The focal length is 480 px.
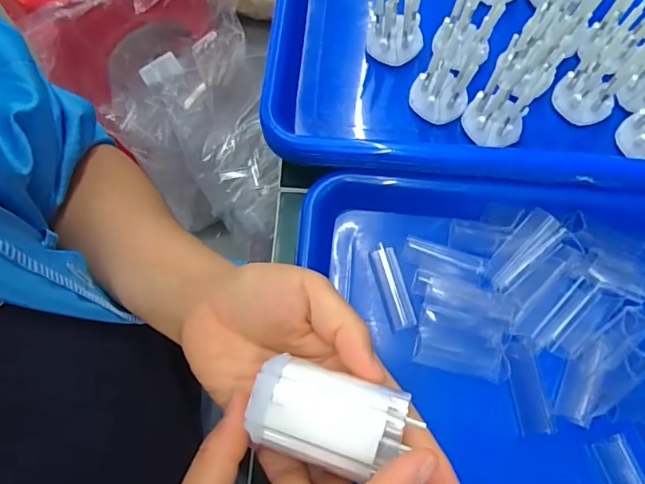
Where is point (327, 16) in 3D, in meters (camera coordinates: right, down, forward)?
(0.004, -0.167, 0.360)

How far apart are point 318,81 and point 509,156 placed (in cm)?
13.9

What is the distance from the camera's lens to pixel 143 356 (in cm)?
31.7

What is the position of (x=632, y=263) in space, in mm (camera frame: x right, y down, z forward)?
(195, 13, 306)

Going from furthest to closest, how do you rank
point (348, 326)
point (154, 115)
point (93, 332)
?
point (154, 115) > point (93, 332) > point (348, 326)

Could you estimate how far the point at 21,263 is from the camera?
0.719ft

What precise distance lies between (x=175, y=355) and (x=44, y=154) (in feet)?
0.550

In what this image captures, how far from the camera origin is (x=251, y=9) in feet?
3.509

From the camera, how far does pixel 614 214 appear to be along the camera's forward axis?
0.313 metres

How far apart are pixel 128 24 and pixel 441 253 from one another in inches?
25.68

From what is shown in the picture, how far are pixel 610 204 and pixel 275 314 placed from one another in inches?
9.03

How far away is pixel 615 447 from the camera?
0.926 feet

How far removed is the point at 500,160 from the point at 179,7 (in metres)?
0.632

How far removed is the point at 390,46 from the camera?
334mm

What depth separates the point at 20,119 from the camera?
248 mm

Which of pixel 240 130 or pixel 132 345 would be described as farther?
pixel 240 130

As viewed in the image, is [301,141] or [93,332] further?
[301,141]

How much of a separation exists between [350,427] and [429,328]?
12.6 centimetres

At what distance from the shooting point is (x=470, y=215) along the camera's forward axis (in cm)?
32.3

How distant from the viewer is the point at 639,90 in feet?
1.086

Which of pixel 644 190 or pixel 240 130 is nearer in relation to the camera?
pixel 644 190

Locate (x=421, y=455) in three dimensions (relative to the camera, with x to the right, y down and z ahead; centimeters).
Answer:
(3.6, 7.6, 17.4)

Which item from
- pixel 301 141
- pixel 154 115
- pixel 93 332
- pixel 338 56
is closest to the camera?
pixel 93 332
